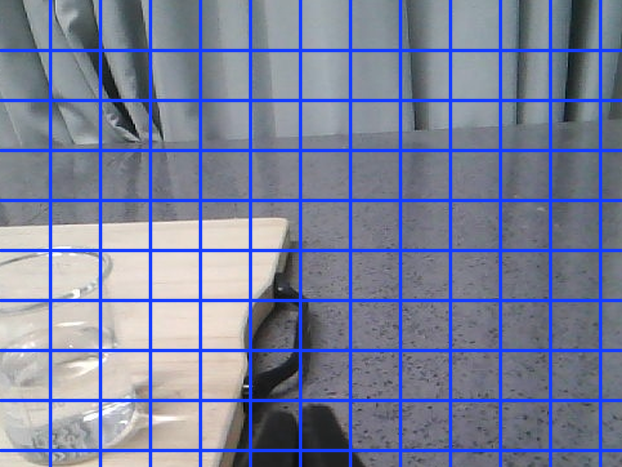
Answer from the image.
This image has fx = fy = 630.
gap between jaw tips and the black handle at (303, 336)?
About 7.2 inches.
